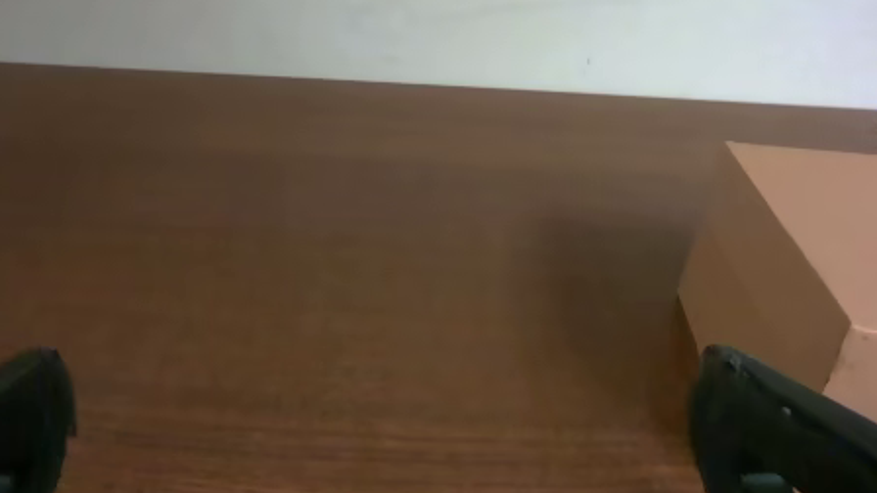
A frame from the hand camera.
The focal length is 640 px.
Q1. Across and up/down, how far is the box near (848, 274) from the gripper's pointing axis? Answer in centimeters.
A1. 16.5 centimeters to the right, then 6.6 centimeters down

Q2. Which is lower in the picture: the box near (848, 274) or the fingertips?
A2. the fingertips

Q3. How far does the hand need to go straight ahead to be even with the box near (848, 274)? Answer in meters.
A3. 0.113 meters

